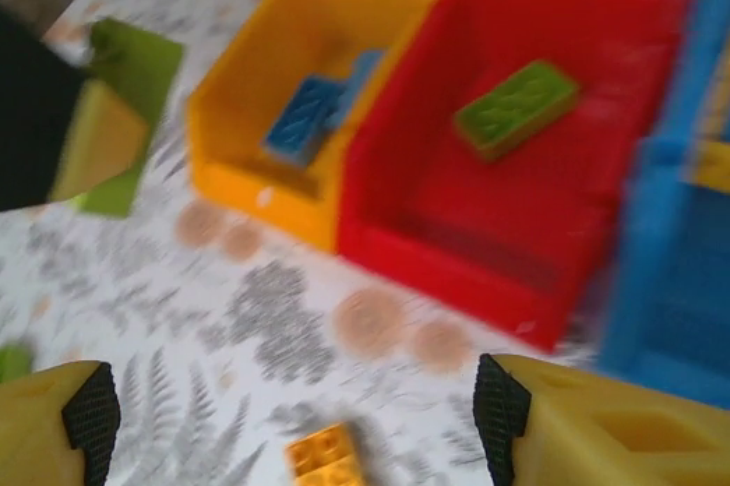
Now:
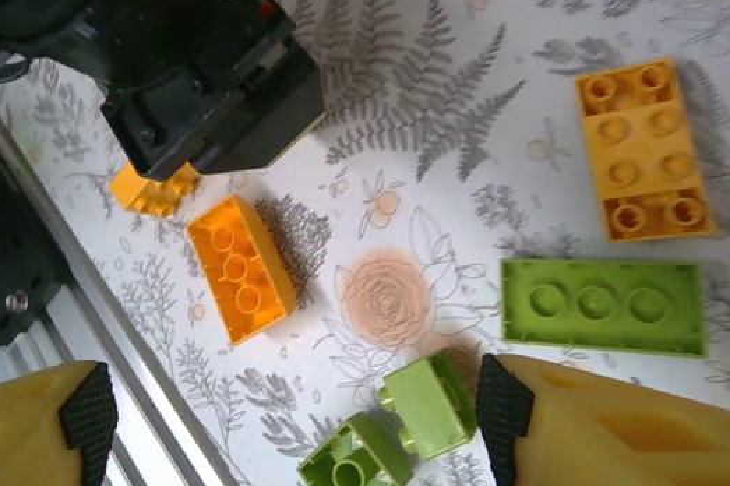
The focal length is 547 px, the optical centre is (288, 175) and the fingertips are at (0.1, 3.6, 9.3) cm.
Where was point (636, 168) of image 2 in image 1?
out of view
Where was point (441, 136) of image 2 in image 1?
out of view
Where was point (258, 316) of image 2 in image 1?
out of view
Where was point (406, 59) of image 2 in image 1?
[179, 435]
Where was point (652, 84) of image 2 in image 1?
[333, 444]
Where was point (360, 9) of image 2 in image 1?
[145, 391]
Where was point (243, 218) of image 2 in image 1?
out of view
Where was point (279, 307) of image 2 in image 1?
out of view
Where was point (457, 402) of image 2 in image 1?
out of view
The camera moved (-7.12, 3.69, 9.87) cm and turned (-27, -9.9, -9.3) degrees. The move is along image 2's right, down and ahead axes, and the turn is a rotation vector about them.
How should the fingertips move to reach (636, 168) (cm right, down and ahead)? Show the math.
In image 1: out of view, so can't triangulate
Estimated depth ≈ 19.0 cm
Right of the camera ≈ 12.3 cm
Down from the camera ≈ -0.3 cm
Offset = (right, down, depth) − fingertips = (12.3, -0.3, 19.0) − (0.1, 3.6, 9.3) = (12.2, -3.9, 9.7) cm
Between the fingers? no
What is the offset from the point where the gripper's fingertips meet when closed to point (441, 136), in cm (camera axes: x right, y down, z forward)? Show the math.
In image 1: out of view, so can't triangulate
Estimated depth ≈ 24.3 cm
Right of the camera = (x − centre x) × depth ÷ focal length = (441 − 288) × 24.3 ÷ 547 = 6.8 cm
Down from the camera = (y − centre y) × depth ÷ focal length = (136 − 175) × 24.3 ÷ 547 = -1.7 cm
Offset = (right, down, depth) − fingertips = (6.8, -1.7, 24.3) − (0.1, 3.6, 9.3) = (6.7, -5.3, 15.0) cm
Between the fingers? no
